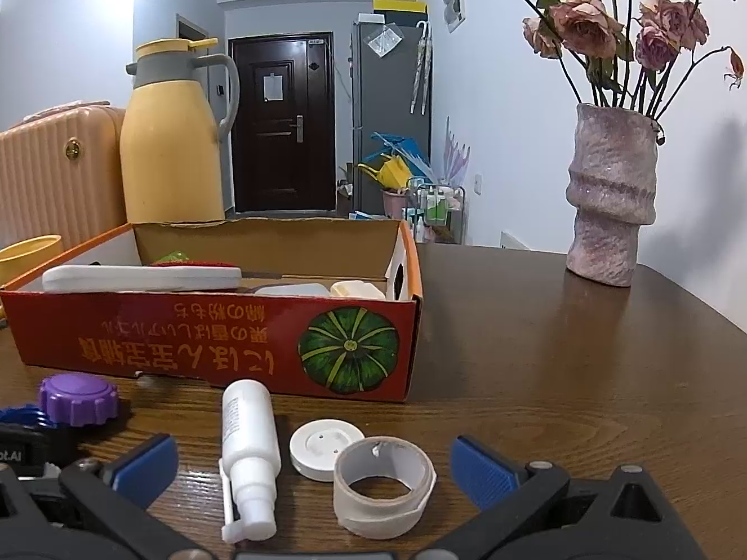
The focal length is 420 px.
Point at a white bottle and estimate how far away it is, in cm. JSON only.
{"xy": [250, 449], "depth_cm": 18.7}
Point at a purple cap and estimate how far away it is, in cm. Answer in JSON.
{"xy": [75, 399], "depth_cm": 21.5}
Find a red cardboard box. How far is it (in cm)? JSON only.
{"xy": [331, 348], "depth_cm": 24.5}
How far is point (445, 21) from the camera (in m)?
1.769
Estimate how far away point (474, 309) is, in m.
0.390
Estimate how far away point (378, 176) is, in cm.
257.5
